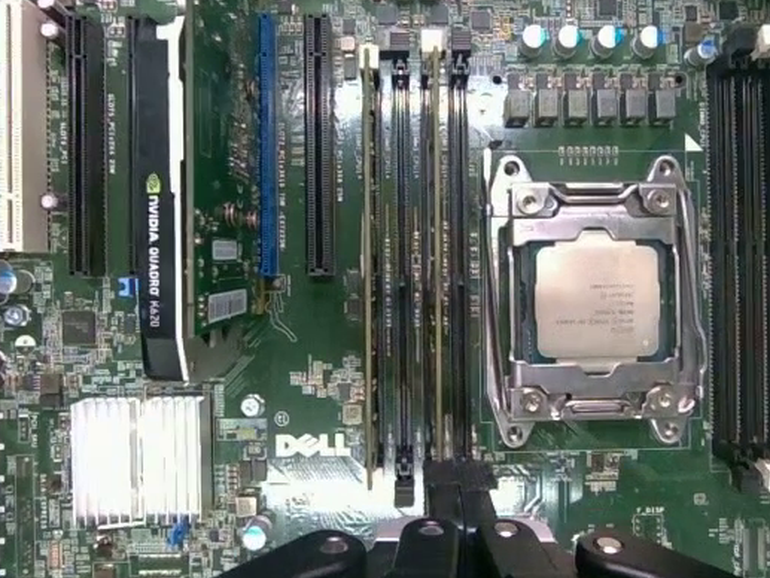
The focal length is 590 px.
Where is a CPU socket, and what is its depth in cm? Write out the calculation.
Position in the image: (592, 292)
Edge pixels: (595, 183), (595, 419)
Apparent span = 419 - 183 = 236 px
Real span ~ 8.3 cm
Distance = focal length * real span / apparent span = 590 * 8.3 / 236 = 20.8 cm
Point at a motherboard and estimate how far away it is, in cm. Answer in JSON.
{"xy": [340, 195], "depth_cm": 20.9}
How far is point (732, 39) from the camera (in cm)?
19.8
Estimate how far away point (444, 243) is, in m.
0.210
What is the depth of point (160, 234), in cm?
14.0
